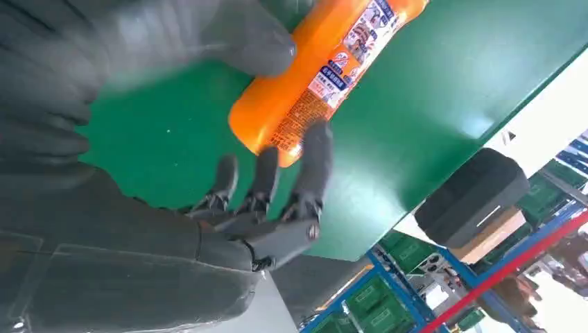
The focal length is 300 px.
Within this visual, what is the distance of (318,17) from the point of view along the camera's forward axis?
0.266 meters

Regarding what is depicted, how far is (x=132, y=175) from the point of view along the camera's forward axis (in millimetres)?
336

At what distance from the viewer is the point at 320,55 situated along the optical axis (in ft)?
0.879

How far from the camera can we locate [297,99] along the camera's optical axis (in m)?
0.281

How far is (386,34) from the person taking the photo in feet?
0.919

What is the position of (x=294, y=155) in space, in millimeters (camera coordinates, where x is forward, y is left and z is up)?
(311, 0, 13)

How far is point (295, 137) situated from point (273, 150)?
0.026 meters

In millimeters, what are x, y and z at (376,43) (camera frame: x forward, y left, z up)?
(279, -76, 117)

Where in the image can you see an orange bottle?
(326, 76)

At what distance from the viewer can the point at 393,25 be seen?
278 mm

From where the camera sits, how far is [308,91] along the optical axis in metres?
0.279

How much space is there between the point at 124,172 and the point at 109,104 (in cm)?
8.3

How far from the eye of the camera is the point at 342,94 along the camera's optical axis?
294mm
